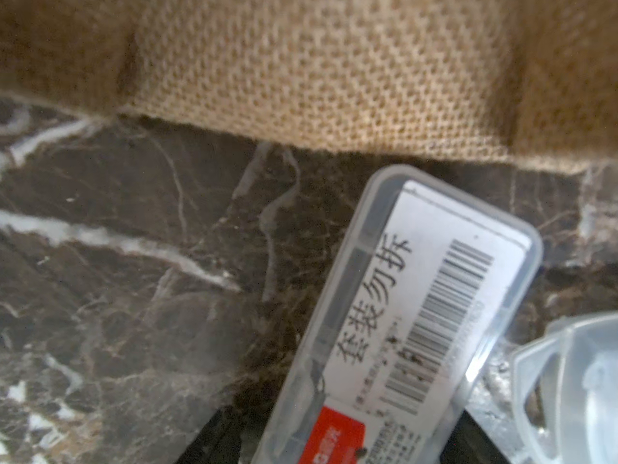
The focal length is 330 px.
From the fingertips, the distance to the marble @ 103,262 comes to 3 inches.
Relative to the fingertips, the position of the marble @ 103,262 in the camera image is higher.
